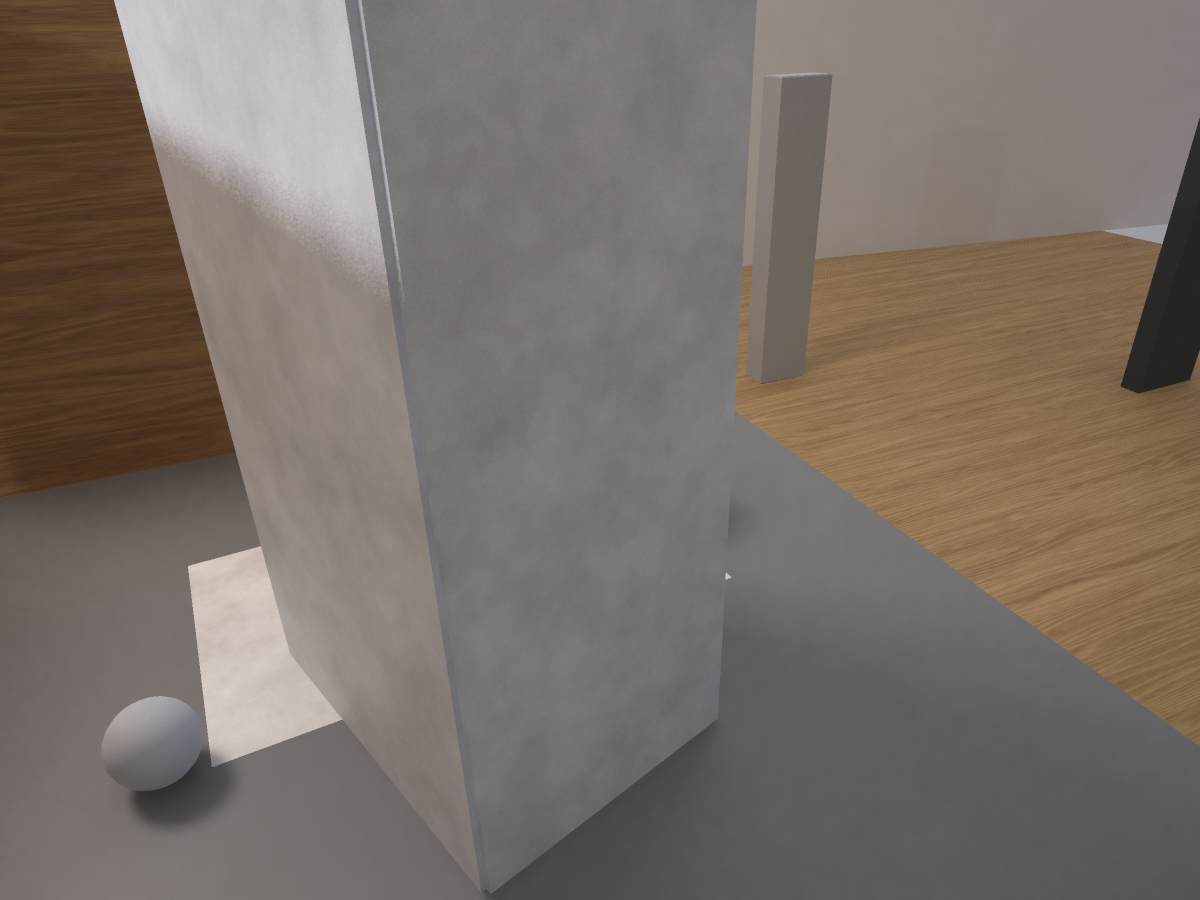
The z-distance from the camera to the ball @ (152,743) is 19.5 inches.
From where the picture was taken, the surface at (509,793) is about 17.0 inches away.
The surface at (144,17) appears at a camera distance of 15.6 inches.
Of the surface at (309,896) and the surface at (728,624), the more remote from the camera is the surface at (728,624).
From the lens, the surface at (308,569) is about 19.9 inches away.
